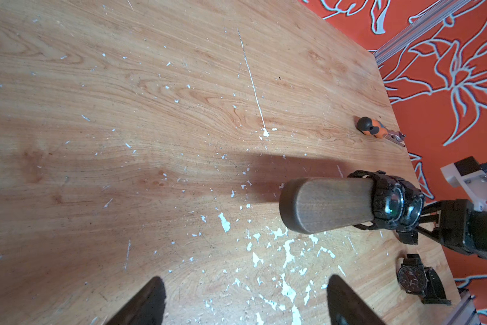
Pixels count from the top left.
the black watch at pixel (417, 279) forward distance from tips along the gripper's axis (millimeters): 170
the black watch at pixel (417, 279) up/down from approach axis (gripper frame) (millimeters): 226 down
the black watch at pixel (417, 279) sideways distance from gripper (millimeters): 304 right
